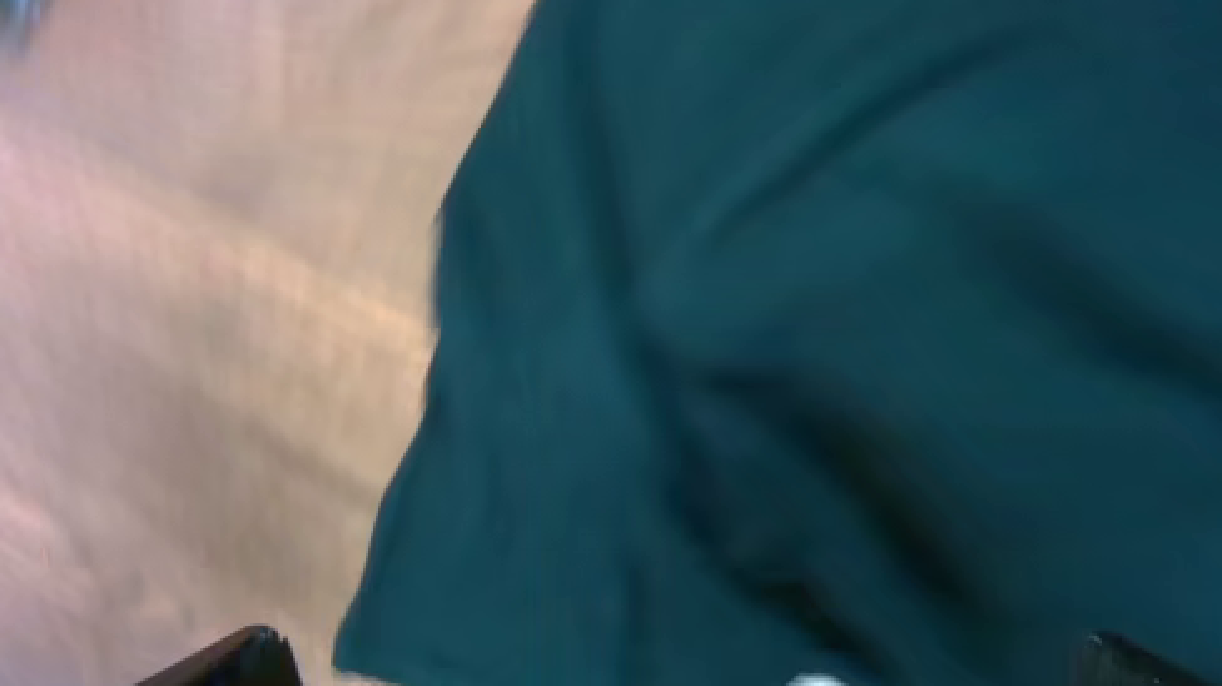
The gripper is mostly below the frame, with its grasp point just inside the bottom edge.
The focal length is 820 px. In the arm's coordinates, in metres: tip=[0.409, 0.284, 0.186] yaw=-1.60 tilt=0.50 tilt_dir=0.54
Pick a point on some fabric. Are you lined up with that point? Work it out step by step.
Fabric: pixel (940, 369)
Spot straight below the gripper: (833, 472)
Error right in the image ≈ 0.034 m
Error up in the image ≈ 0.036 m
Image right, in the arm's axes = (cos(yaw), sin(yaw)) = (cos(-1.60), sin(-1.60)) = (-0.029, -1.000)
Image up, in the arm's axes = (-sin(yaw), cos(yaw)) = (1.000, -0.029)
Move = error right × image right + error up × image up = 0.034 × (-0.029, -1.000) + 0.036 × (1.000, -0.029) = (0.035, -0.035) m
Goal = tip + move = (0.409, 0.284) + (0.035, -0.035) = (0.444, 0.249) m
Length of the move = √(0.035² + (-0.035)²) = 0.049 m
Lined up (within 0.02 m)? 0.049 ≥ 0.02, so no
